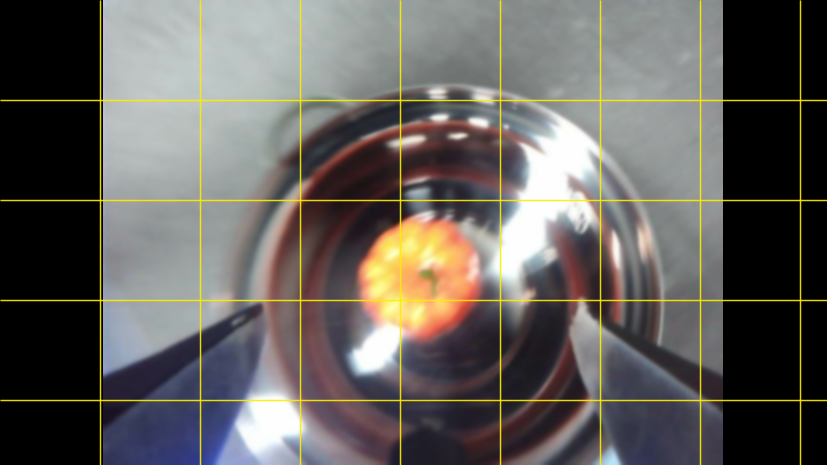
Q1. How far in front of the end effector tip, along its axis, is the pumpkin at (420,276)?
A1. 12.3 cm.

